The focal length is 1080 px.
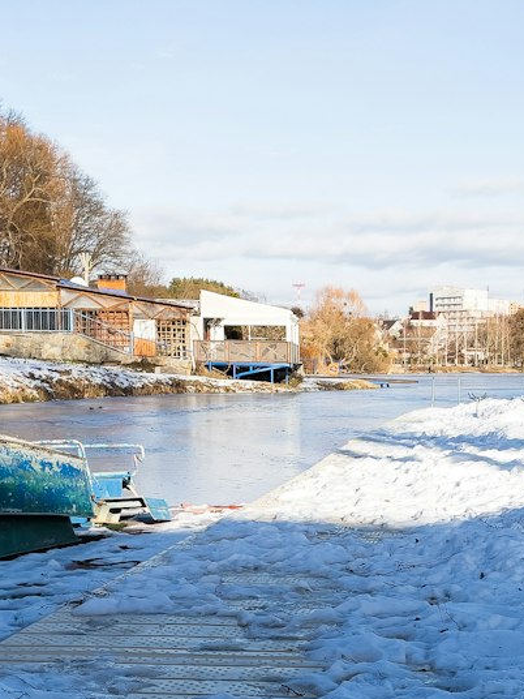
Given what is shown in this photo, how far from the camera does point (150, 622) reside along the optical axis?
5391 mm

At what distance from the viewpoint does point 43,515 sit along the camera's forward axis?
9.29 meters

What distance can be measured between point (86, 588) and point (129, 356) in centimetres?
4886

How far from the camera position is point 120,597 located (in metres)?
5.84

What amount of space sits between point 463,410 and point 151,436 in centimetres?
734

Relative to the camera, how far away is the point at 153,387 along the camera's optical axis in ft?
164

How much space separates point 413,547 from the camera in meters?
7.14

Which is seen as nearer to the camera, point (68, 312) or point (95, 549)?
point (95, 549)

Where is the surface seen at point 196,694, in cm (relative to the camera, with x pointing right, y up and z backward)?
(-26, -132, -407)

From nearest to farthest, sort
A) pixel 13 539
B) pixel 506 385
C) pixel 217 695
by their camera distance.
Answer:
pixel 217 695 → pixel 13 539 → pixel 506 385

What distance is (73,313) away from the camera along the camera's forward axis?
5397 centimetres

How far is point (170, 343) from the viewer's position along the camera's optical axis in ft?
200

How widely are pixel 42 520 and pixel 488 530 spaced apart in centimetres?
398

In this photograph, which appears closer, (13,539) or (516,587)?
(516,587)

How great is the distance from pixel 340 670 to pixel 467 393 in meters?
49.8

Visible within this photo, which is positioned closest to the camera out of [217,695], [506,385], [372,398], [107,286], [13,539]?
[217,695]

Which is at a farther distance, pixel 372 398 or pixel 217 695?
pixel 372 398

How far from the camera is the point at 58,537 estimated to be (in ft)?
30.7

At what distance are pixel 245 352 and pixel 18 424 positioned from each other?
3516cm

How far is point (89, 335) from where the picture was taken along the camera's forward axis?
179 ft

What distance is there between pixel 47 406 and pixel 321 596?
106ft

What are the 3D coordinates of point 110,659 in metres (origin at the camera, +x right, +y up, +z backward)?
(-0.67, -1.35, -4.67)

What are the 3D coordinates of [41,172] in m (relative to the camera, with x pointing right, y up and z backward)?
(-12.84, 10.05, -68.63)
